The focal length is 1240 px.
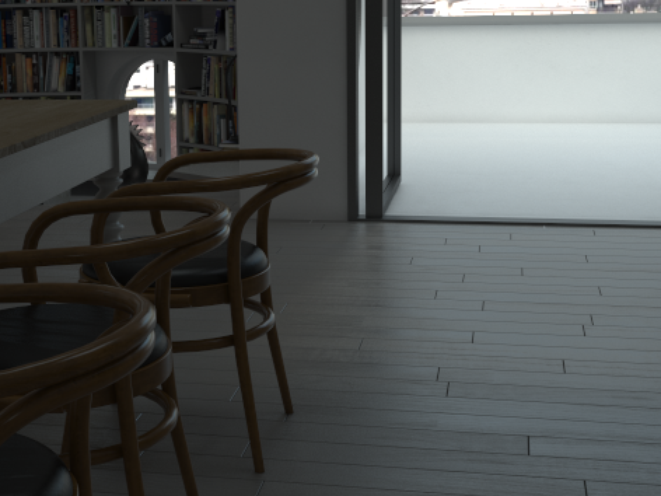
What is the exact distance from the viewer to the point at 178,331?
4.13m

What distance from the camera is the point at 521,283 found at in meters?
4.76

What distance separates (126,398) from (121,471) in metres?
0.80

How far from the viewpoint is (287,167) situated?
2.88 m

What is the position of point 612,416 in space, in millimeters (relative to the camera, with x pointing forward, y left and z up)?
(3370, -736, -440)

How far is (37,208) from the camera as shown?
249 inches

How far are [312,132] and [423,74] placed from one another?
394 cm

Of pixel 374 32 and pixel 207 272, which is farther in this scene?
pixel 374 32

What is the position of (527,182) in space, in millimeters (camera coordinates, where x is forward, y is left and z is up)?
(6959, -1077, 362)

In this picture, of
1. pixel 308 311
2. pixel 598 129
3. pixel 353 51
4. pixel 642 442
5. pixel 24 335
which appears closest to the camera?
pixel 24 335

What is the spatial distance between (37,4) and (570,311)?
281 inches

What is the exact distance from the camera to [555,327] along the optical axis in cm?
419

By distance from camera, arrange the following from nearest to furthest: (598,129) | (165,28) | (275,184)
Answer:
(275,184), (598,129), (165,28)

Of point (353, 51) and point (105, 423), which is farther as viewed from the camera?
point (353, 51)

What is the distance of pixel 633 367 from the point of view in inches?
149

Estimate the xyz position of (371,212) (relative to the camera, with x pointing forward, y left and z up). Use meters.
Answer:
(5.95, -0.19, 0.17)

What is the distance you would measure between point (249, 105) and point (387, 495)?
130 inches

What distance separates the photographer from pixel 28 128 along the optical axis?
3.07 metres

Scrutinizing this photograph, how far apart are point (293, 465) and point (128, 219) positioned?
320 cm

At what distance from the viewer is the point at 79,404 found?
1.82m

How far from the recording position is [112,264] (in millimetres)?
2962

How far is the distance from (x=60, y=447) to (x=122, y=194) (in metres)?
0.72

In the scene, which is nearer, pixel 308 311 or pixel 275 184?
pixel 275 184
